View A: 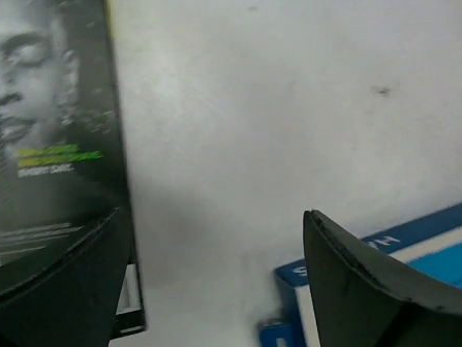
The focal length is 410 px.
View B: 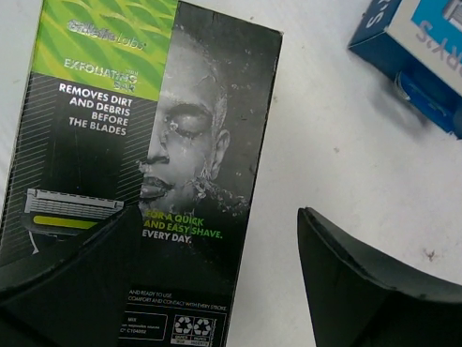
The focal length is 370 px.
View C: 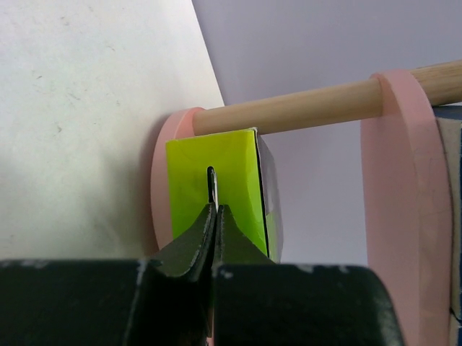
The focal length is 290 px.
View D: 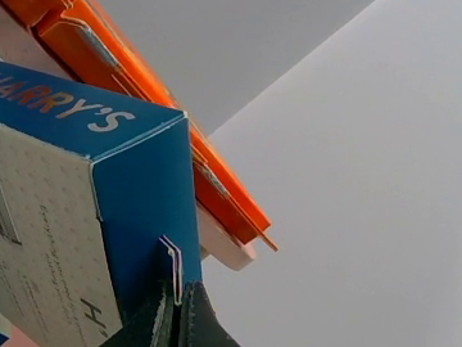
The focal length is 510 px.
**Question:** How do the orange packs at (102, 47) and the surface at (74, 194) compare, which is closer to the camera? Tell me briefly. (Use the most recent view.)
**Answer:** The surface at (74, 194) is the nearer one.

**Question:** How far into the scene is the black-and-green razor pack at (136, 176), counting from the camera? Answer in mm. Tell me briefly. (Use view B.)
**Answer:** Estimated at 142 millimetres.

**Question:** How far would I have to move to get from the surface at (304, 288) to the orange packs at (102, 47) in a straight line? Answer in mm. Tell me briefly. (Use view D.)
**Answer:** About 642 millimetres apart.

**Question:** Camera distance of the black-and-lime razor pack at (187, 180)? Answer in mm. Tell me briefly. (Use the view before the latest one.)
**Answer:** The black-and-lime razor pack at (187, 180) sits about 155 millimetres away.

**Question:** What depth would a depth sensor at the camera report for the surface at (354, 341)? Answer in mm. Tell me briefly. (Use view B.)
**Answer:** Close to 80 millimetres.

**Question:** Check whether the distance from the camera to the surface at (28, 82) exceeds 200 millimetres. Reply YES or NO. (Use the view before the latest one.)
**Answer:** NO

